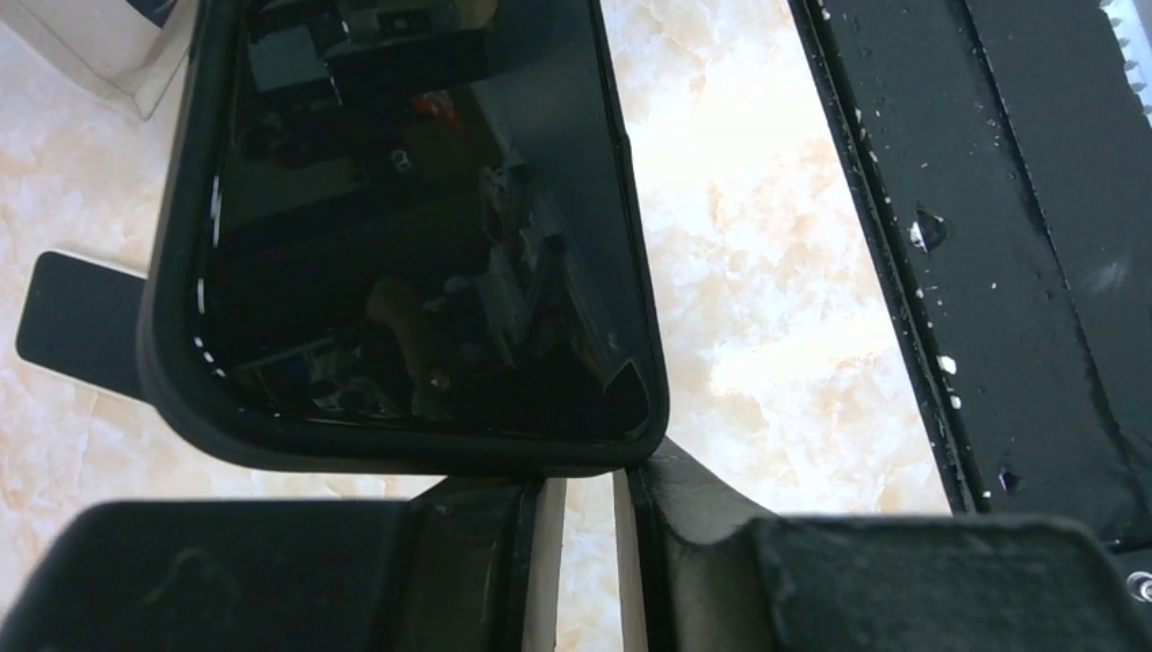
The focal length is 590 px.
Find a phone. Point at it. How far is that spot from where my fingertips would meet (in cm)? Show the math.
Where the fingertips would meet: pixel (585, 402), depth ≈ 14.9 cm
Phone: pixel (82, 306), depth ≈ 35.1 cm
Forward = object depth - fingertip depth = 35.1 - 14.9 = 20.2 cm
Right of the fingertips ≈ -30.5 cm
Down from the fingertips ≈ -3.1 cm
Total distance = √(forward² + right² + down²) = √(20.2² + (-30.5)² + (-3.1)²) = 36.7 cm
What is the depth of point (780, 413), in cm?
29.3
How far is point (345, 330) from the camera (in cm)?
7.4
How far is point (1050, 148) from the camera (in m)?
0.272
